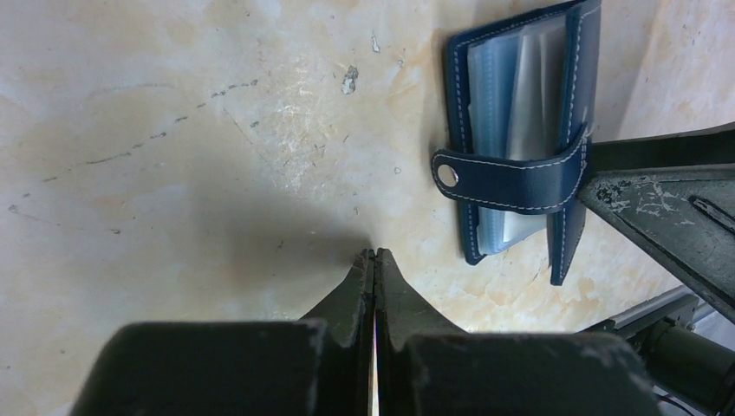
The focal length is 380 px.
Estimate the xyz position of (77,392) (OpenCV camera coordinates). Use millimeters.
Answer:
(-88, 55, 110)

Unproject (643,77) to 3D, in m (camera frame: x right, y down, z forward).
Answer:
(0.163, -0.079, 0.224)

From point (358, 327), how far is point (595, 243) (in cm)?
23.8

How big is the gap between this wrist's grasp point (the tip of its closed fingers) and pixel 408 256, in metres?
0.023

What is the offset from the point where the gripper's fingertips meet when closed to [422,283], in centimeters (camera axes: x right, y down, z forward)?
(2.3, 1.6, 2.7)

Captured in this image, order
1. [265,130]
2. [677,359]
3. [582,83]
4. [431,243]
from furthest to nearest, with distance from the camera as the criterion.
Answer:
[677,359]
[431,243]
[582,83]
[265,130]

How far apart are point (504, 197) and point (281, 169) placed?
81mm

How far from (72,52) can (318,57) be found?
6.2cm

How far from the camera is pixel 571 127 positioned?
14.0 centimetres

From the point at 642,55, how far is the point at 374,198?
0.192 metres

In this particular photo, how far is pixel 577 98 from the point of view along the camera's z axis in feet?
0.455

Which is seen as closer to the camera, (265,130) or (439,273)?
(265,130)

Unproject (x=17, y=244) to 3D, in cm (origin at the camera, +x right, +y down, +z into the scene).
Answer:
(-8.8, 0.9, 9.2)

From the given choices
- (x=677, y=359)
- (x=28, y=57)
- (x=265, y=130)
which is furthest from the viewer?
(x=677, y=359)

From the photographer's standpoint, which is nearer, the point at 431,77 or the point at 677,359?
the point at 431,77

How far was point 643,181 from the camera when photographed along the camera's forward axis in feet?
0.437

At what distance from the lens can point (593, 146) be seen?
0.622 ft

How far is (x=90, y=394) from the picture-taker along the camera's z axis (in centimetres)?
3.2

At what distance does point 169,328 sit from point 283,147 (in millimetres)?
91

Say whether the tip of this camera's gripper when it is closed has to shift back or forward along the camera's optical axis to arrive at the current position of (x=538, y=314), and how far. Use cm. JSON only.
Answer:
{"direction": "forward", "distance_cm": 9.9}

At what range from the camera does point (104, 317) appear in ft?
0.352

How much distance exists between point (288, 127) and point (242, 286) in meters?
0.056

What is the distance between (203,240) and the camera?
4.56 inches

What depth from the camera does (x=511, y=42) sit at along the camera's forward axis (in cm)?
13.9

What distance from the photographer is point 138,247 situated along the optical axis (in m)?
0.106

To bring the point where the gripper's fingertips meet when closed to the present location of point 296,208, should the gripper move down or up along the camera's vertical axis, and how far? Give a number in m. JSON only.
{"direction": "up", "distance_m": 0.019}

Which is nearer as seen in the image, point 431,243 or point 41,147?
point 41,147
